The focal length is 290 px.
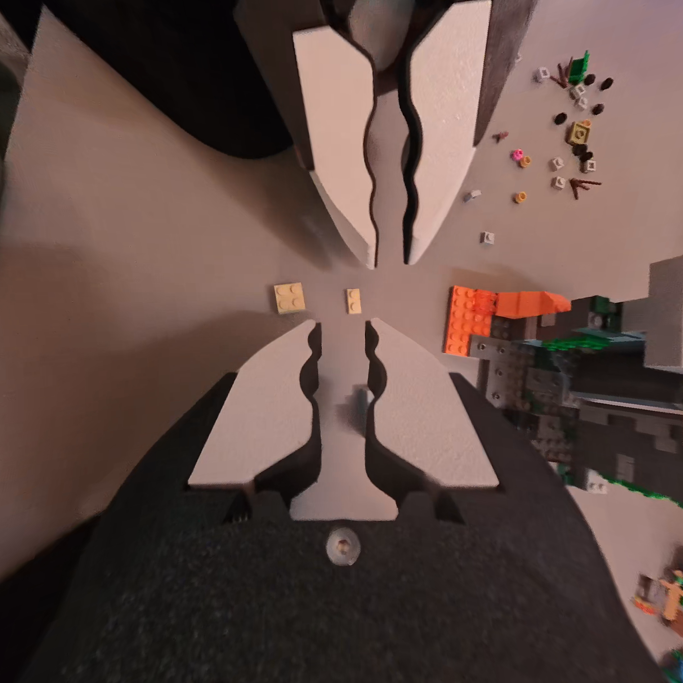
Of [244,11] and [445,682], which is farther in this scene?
[244,11]

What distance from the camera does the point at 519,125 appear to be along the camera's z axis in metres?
0.226

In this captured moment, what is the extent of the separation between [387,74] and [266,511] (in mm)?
169

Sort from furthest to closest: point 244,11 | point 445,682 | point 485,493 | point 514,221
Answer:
point 514,221
point 244,11
point 485,493
point 445,682

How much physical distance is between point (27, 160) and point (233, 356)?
150 mm

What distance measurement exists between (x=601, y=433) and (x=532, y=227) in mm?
156

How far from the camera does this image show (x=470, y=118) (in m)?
0.111

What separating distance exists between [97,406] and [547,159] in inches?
13.92

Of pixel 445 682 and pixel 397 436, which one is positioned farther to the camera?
pixel 397 436

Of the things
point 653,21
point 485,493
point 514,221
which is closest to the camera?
point 485,493

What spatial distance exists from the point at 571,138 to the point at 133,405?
1.188 feet

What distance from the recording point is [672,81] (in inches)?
10.32

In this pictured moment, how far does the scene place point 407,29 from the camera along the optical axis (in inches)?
4.36

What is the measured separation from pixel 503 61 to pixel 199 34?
0.164 metres

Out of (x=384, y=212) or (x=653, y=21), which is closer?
(x=384, y=212)

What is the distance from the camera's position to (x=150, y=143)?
0.561 ft

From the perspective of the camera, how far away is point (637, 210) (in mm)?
246

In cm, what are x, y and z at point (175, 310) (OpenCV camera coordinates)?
(-9.7, -1.8, 16.9)

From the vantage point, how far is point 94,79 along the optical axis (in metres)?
0.167

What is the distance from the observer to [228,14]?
0.165 meters

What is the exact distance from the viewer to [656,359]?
12.5cm

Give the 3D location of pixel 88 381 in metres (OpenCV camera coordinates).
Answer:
(-0.138, 0.022, 0.158)

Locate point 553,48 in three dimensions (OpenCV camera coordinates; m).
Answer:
(0.173, -0.239, 0.237)
